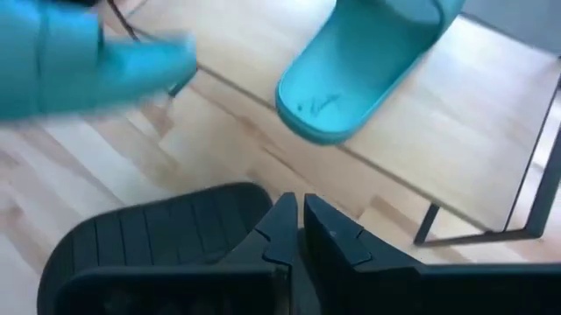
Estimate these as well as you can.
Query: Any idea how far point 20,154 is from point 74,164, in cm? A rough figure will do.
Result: roughly 8 centimeters
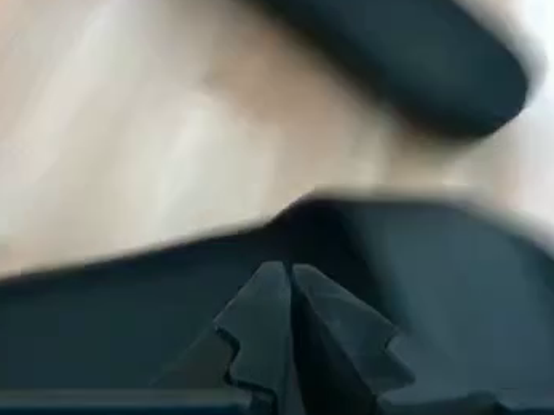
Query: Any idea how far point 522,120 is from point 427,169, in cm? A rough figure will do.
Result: roughly 8 centimeters
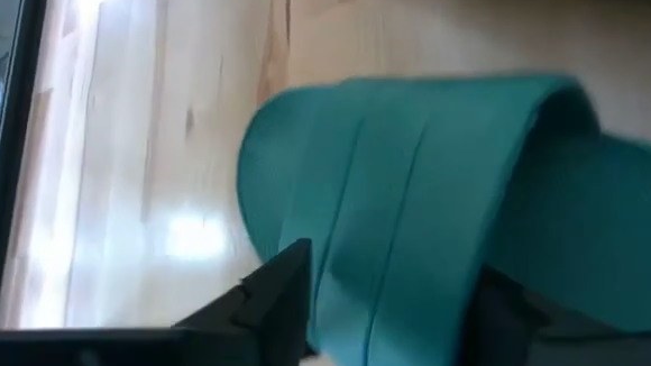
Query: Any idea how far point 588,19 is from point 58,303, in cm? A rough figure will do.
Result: roughly 42 centimeters
